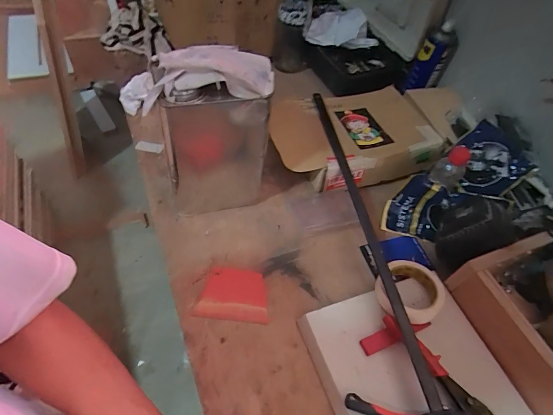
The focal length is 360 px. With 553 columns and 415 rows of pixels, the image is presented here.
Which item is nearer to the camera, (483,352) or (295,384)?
(295,384)

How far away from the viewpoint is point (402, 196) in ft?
2.130

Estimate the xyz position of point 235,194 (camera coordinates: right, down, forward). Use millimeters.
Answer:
(-77, -24, 668)

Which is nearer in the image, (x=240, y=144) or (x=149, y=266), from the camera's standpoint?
(x=240, y=144)

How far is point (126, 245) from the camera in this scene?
1487 millimetres

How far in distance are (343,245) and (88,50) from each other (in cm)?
116.1

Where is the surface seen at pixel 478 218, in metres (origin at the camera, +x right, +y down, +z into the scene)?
(0.311, 0.016, 0.553)

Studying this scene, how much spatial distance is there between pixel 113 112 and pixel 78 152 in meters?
0.465

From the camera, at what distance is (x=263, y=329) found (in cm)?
53.4

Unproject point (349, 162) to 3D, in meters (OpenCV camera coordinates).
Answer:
(0.136, -0.084, 0.673)

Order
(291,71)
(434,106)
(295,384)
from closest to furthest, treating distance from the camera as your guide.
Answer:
(295,384)
(434,106)
(291,71)

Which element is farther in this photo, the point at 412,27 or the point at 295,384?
the point at 412,27

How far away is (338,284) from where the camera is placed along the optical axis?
1.942ft

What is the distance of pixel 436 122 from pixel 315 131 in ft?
0.879

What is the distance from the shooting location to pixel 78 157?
1.660m

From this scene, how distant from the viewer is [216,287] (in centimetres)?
56.3

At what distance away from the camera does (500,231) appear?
0.551m

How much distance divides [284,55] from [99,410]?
36.68 inches

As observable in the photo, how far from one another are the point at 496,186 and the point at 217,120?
51.1 centimetres

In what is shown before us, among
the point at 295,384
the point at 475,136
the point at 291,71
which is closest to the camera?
the point at 295,384

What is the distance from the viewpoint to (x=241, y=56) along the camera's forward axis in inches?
21.03

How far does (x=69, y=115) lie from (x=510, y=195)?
65.71 inches

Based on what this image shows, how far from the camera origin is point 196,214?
25.39 inches
